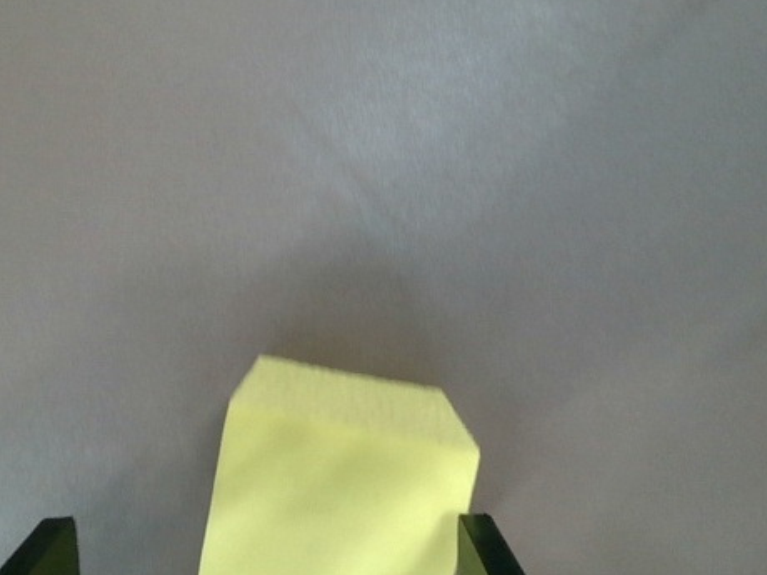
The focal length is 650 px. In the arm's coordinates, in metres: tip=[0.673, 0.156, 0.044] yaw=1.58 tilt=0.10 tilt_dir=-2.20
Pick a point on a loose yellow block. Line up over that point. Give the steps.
Loose yellow block: at (330, 540)
Where the gripper would land: (268, 525)
Offset right in the image ≈ 0.016 m
Offset up in the image ≈ 0.000 m
Image right, in the arm's axes = (cos(yaw), sin(yaw)) = (cos(1.58), sin(1.58)) = (-0.009, 1.000)
Image up, in the arm's axes = (-sin(yaw), cos(yaw)) = (-1.000, -0.009)
Move = offset right * image right + offset up * image up = 0.016 * (-0.009, 1.000) + 0.000 * (-1.000, -0.009) = (0.000, 0.016) m
New position = tip + move = (0.673, 0.156) + (0.000, 0.016) = (0.673, 0.172) m
Distance to move = sqrt(0.000^2 + 0.016^2) = 0.016 m
Lined up already (within 0.02 m)? 0.016 < 0.02, so yes
